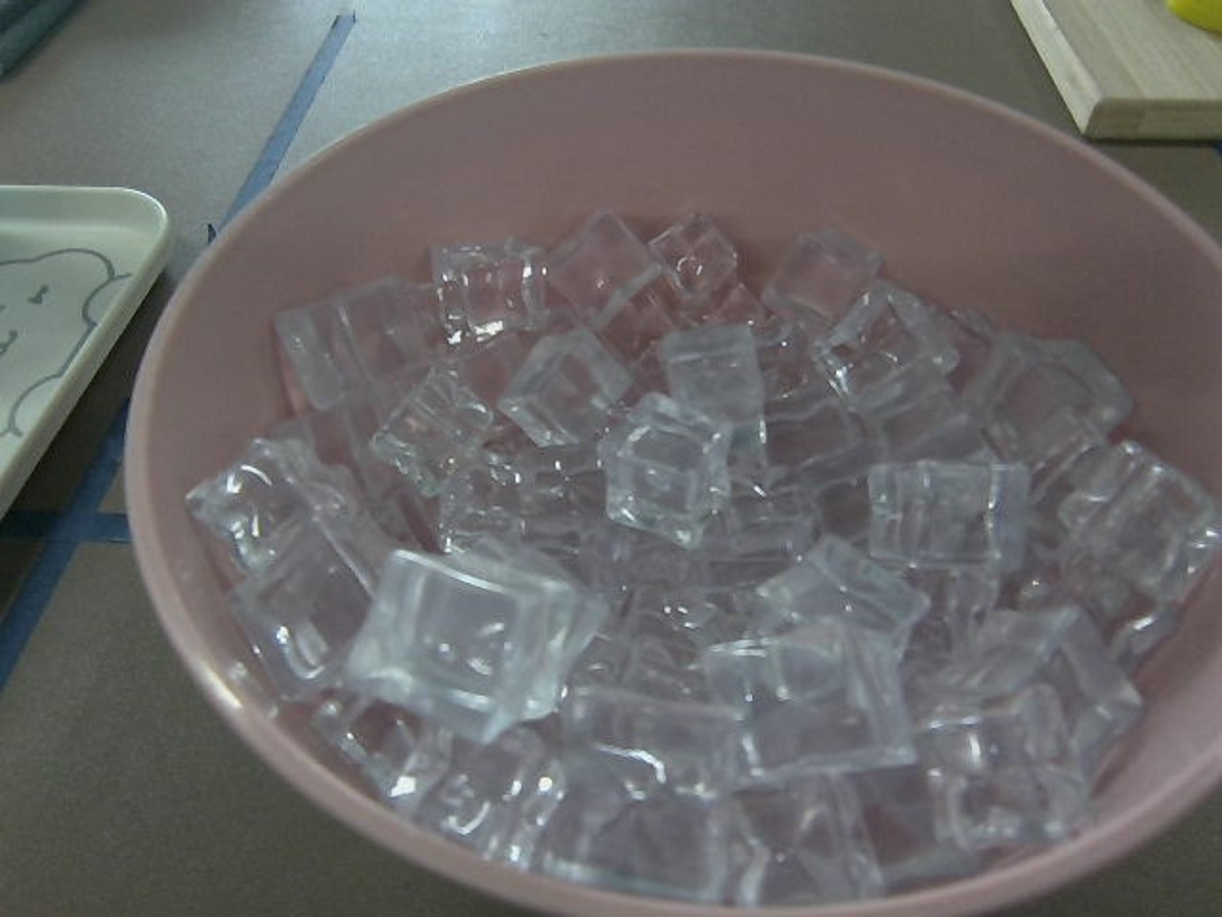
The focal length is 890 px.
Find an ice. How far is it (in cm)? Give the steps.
Pixel: (663, 457)
Edges: (600, 443), (728, 491)
Span in the image = √((728 - 600)² + (491 - 443)²) = 137 px
Real span ≈ 3.0 cm
Distance = focal length · real span / span in the image = 890 · 3.0 / 137 = 19.5 cm
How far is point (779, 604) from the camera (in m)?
0.164
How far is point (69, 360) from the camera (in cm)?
29.7
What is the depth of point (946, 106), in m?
0.207
